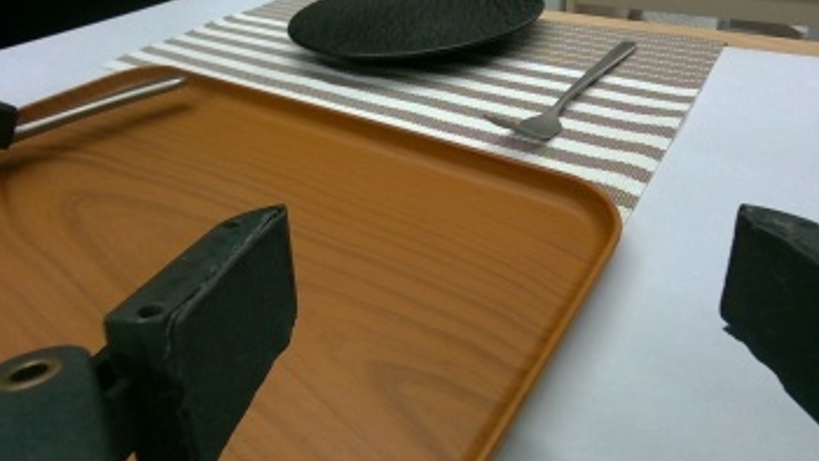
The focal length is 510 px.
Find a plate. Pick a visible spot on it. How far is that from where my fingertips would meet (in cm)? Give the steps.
Where the fingertips would meet: at (502, 225), depth ≈ 11.2 cm
Plate: at (417, 15), depth ≈ 44.9 cm
Ahead = object depth - fingertip depth = 44.9 - 11.2 = 33.7 cm
Right of the fingertips ≈ -4.8 cm
Down from the fingertips ≈ -16.6 cm
Straight-line distance = sqrt(ahead^2 + right^2 + down^2) = sqrt(33.7^2 + (-4.8)^2 + (-16.6)^2) = 37.9 cm
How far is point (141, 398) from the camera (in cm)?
6.1
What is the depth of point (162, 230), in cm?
23.3
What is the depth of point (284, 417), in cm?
15.3
